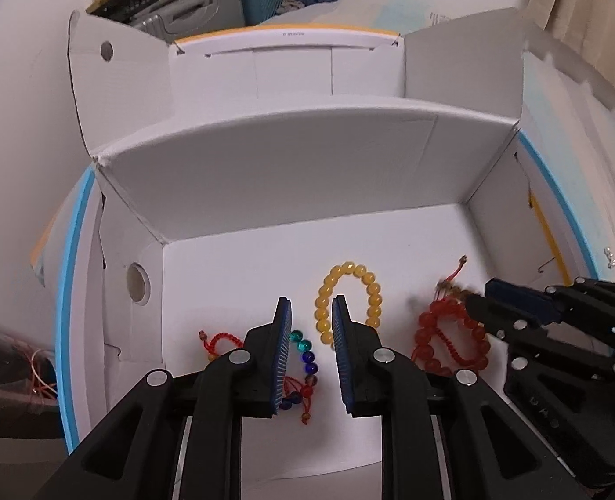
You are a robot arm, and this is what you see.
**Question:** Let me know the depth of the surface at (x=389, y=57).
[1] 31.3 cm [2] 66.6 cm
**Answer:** 1

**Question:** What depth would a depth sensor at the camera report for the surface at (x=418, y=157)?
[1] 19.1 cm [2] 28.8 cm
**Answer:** 1

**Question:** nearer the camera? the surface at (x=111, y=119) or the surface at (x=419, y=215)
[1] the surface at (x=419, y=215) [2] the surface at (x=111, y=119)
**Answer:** 2

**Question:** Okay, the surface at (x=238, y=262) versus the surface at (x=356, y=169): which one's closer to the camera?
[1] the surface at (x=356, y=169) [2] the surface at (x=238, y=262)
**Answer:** 1

